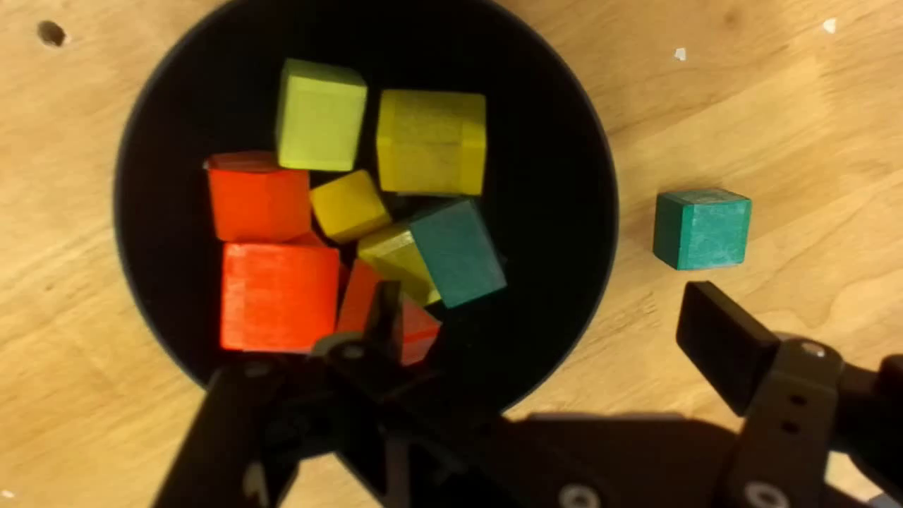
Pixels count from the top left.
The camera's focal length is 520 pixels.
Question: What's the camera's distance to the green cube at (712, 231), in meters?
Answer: 0.241 m

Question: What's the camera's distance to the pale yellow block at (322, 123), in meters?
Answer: 0.188 m

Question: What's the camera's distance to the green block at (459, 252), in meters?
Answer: 0.207 m

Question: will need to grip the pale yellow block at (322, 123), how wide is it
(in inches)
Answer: 1.2 in

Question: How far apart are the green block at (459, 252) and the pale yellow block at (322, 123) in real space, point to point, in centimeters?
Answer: 7.1 cm

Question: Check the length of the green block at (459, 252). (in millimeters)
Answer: 41 mm

